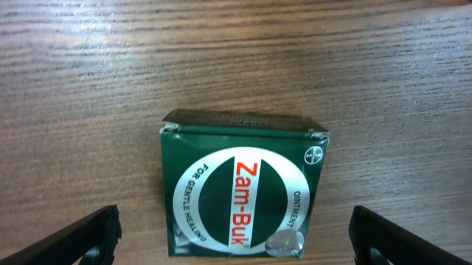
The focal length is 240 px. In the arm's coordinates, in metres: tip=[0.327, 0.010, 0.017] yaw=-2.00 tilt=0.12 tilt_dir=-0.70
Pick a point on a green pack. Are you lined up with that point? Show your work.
Green pack: at (243, 159)
Going straight down, the gripper lands at: (234, 213)
Error right in the image ≈ 0.004 m
Error up in the image ≈ 0.025 m
Image right, in the arm's axes = (cos(yaw), sin(yaw)) = (cos(-2.00), sin(-2.00)) = (-0.416, -0.909)
Image up, in the arm's axes = (-sin(yaw), cos(yaw)) = (0.909, -0.416)
Move = error right × image right + error up × image up = 0.004 × (-0.416, -0.909) + 0.025 × (0.909, -0.416) = (0.021, -0.014) m
Goal = tip + move = (0.327, 0.010) + (0.021, -0.014) = (0.348, -0.004) m
Distance to move = √(0.021² + (-0.014)²) = 0.025 m
Lined up (within 0.02 m)? 0.025 ≥ 0.02, so no
